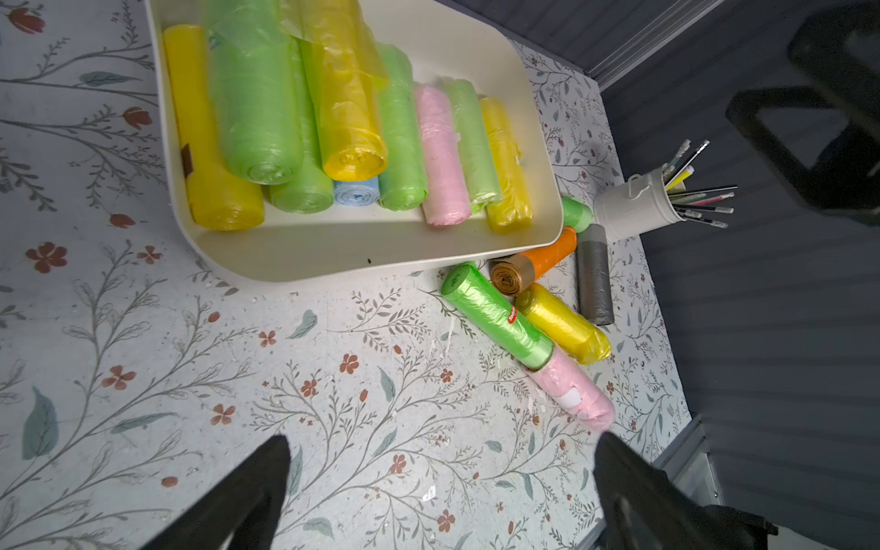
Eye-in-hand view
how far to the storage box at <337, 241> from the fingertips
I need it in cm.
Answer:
22.6cm
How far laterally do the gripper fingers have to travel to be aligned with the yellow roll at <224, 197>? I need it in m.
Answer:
0.144m left
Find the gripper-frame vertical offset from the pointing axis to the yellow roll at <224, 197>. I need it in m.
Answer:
0.038m up
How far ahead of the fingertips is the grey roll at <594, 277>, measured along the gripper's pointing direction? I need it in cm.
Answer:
34.9cm
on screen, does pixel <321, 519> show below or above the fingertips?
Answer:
below
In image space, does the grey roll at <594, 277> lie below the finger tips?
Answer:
no
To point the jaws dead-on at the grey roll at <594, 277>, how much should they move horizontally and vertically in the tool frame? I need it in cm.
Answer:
23.3cm right, then 12.5cm down
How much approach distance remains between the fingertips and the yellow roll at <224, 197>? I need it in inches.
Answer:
5.7in
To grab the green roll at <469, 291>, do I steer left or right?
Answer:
right
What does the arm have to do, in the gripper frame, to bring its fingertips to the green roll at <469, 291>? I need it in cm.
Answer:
3.0cm right, then 6.8cm down, then 21.1cm forward
